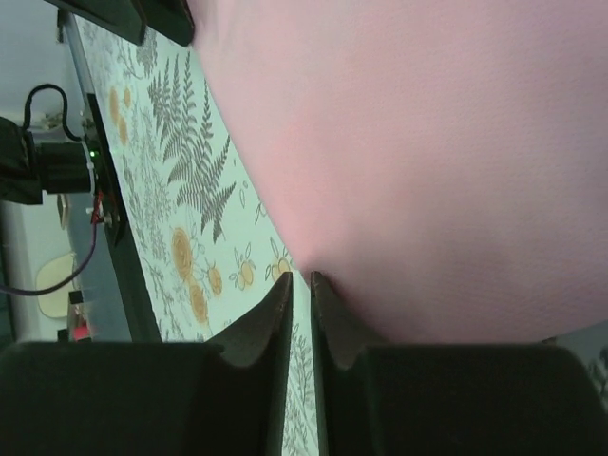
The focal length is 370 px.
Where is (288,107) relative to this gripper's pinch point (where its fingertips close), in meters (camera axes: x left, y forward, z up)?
(0.005, 0.003, 0.070)

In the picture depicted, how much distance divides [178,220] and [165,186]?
0.03m

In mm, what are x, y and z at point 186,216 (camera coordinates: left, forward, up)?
(84, 266, 11)

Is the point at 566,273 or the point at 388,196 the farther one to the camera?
the point at 388,196

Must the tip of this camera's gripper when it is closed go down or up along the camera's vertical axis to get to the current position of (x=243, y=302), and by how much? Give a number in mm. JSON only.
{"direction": "down", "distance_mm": 21}

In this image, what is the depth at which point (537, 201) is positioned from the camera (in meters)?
0.09

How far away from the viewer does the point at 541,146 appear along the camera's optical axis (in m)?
0.08

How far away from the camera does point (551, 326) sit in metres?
0.09

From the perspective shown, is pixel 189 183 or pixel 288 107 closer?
pixel 288 107

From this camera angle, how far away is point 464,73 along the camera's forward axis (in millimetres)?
95

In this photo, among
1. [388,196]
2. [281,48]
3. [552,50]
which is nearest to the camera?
[552,50]

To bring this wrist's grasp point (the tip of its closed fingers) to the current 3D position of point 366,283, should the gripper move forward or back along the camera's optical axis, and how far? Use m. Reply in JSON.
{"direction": "back", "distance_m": 0.018}

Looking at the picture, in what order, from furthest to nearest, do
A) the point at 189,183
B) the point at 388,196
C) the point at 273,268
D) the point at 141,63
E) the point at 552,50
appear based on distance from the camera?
the point at 141,63 > the point at 189,183 > the point at 273,268 > the point at 388,196 > the point at 552,50

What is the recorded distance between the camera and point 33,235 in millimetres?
2185

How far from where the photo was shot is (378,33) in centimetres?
11.3

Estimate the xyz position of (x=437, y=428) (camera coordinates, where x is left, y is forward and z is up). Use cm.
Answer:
(-1.1, 3.1, -1.6)

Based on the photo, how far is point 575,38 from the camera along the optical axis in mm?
77

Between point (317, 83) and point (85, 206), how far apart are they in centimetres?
60.3

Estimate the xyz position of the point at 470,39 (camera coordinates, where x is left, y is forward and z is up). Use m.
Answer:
(-0.042, 0.092, 0.048)

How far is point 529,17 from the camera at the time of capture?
0.270ft

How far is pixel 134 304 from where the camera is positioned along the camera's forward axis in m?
0.42

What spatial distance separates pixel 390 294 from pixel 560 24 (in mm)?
83

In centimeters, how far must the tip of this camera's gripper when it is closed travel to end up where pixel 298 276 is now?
1.9

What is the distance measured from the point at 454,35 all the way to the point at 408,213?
4.9 cm

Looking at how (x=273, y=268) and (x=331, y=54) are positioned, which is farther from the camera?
(x=273, y=268)

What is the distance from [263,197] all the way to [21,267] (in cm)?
250.8

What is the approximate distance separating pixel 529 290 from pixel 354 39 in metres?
0.09
